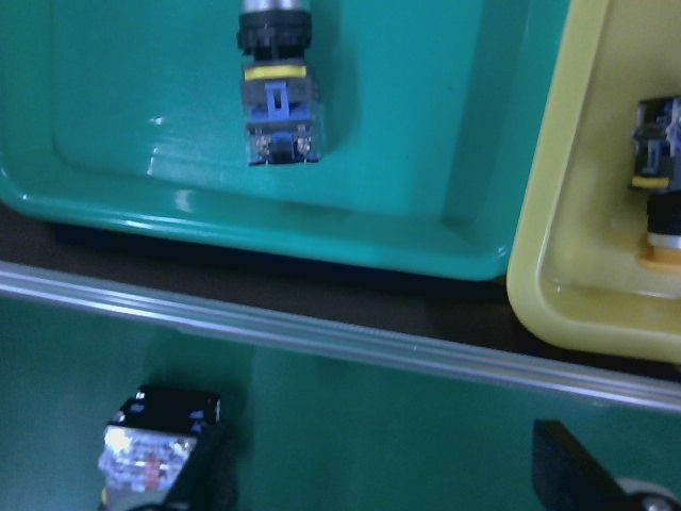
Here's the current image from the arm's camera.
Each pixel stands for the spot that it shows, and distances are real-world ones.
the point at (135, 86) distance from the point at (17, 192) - 8 centimeters
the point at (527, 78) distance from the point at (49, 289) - 23 centimeters
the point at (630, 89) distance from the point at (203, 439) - 23 centimeters
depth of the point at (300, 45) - 22 centimeters
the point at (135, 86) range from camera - 24 centimeters
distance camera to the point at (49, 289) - 21 centimeters
